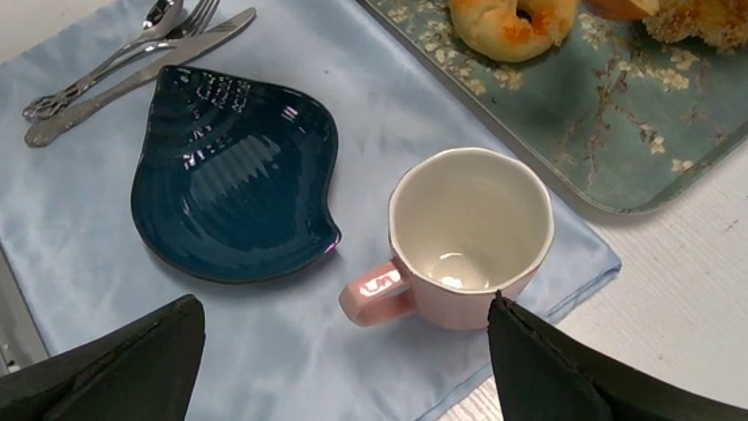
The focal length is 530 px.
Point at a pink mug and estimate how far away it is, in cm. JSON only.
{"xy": [469, 236], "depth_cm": 34.2}
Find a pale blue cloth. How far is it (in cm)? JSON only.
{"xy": [380, 365], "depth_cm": 34.9}
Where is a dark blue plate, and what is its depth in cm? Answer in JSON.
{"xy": [233, 184], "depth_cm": 39.5}
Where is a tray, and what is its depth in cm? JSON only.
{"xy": [638, 122], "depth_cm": 40.1}
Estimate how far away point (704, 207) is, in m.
0.374
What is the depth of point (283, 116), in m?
0.406
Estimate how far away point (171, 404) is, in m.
0.124
